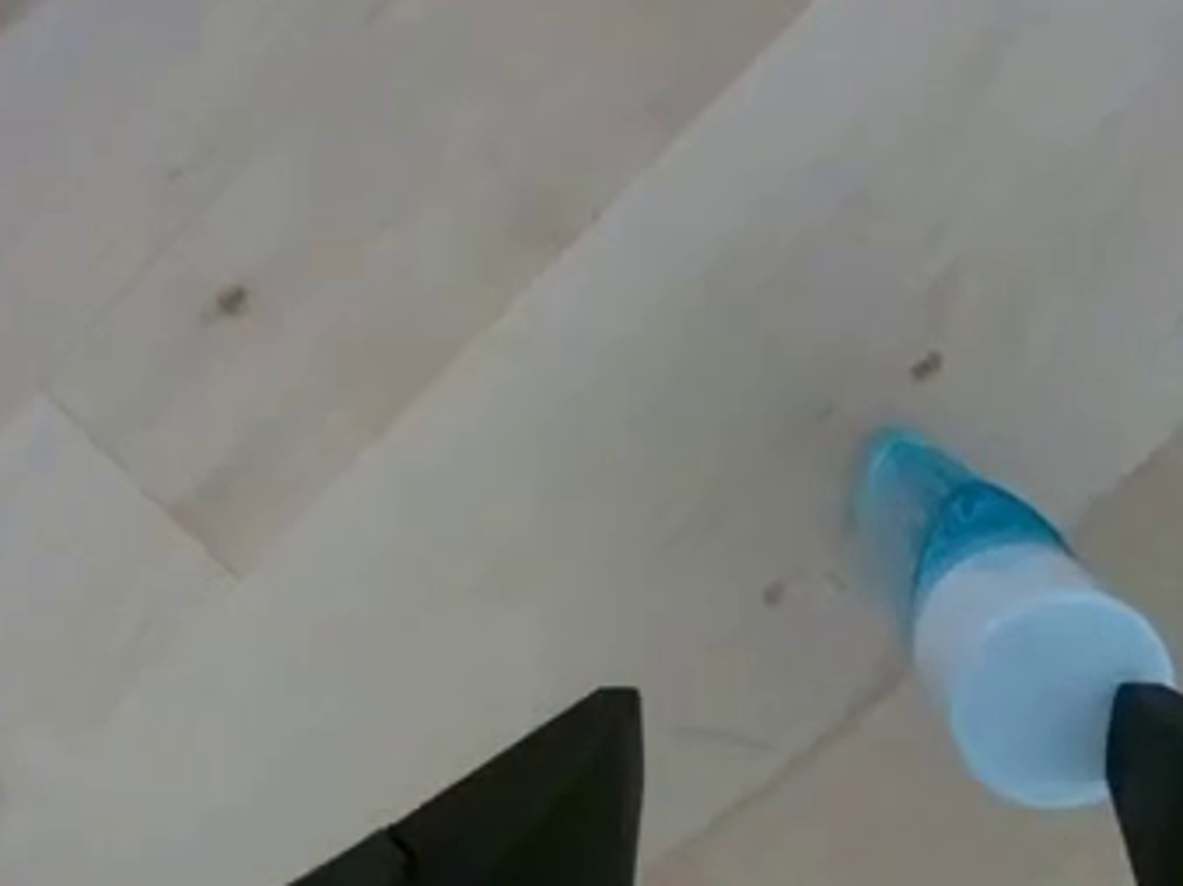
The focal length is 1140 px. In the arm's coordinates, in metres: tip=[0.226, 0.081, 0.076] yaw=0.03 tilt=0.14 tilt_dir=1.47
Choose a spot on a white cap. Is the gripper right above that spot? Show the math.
White cap: pixel (1009, 628)
Going straight down, the gripper lands at: (814, 523)
Error right in the picture ≈ 0.017 m
Error up in the picture ≈ 0.004 m
Picture right, in the arm's axes = (cos(yaw), sin(yaw)) = (cos(0.03), sin(0.03)) = (1.000, 0.030)
Picture up, in the arm's axes = (-sin(yaw), cos(yaw)) = (-0.030, 1.000)
Move = error right · picture right + error up · picture up = 0.017 · (1.000, 0.030) + 0.004 · (-0.030, 1.000) = (0.017, 0.005) m
New position = tip + move = (0.226, 0.081) + (0.017, 0.005) = (0.243, 0.086) m
Distance to move = √(0.017² + 0.005²) = 0.018 m
Lined up (within 0.02 m)? 0.018 < 0.02, so yes
